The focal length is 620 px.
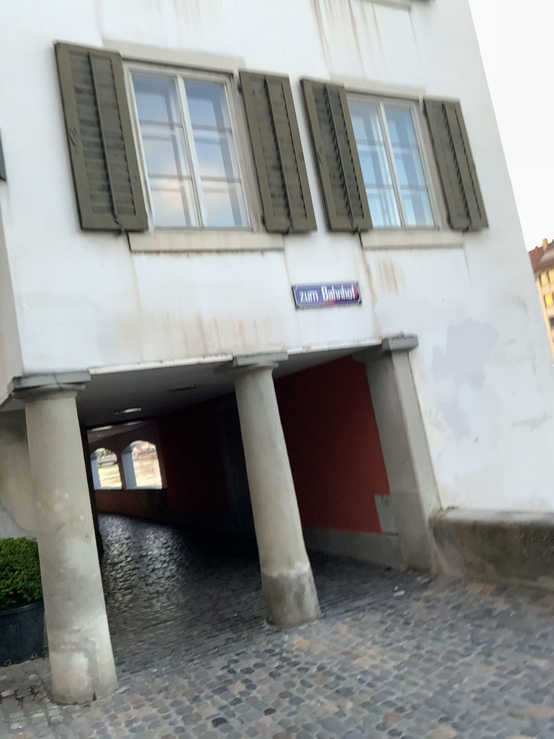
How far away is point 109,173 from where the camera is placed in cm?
476

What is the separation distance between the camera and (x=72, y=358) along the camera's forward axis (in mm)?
4465

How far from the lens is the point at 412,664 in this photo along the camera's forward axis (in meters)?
3.77

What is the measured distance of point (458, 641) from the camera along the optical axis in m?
4.00

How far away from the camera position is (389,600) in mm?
4949

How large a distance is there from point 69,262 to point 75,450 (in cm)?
139

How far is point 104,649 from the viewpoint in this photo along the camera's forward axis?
13.8ft

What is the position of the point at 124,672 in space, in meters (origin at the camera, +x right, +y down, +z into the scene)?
(-1.06, 2.18, 4.33)

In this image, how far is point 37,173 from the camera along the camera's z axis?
14.9 feet

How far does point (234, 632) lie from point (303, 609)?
0.57 m

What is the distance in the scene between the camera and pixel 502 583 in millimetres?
4969

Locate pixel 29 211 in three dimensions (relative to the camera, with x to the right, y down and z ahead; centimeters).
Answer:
(-180, -110, 449)

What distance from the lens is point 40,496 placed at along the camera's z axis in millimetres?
4277

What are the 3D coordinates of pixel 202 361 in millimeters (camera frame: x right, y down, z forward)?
(-589, -5, 4934)

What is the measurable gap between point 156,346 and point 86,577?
173 centimetres
